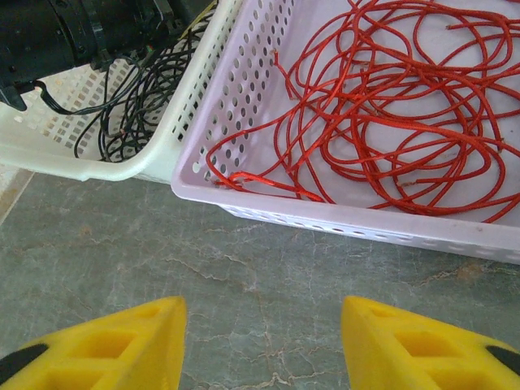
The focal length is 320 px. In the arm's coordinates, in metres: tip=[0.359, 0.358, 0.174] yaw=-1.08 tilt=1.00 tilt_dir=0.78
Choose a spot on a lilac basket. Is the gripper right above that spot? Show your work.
Lilac basket: at (341, 214)
Going straight down, the gripper lands at: (353, 338)
Error right in the image ≈ 0.015 m (as if seen from straight overhead; perspective puts the point's pixel left of the landing spot)
Error up in the image ≈ 0.056 m
Image right, in the arm's axes = (cos(yaw), sin(yaw)) = (cos(-1.08), sin(-1.08)) = (0.471, -0.882)
Image up, in the arm's axes = (-sin(yaw), cos(yaw)) = (0.882, 0.471)
Move = error right × image right + error up × image up = 0.015 × (0.471, -0.882) + 0.056 × (0.882, 0.471) = (0.056, 0.013) m
Target = tip + move = (0.359, 0.358) + (0.056, 0.013) = (0.415, 0.371) m
Length of the move = √(0.056² + 0.013²) = 0.057 m
Lined up (within 0.02 m)? 0.057 ≥ 0.02, so no
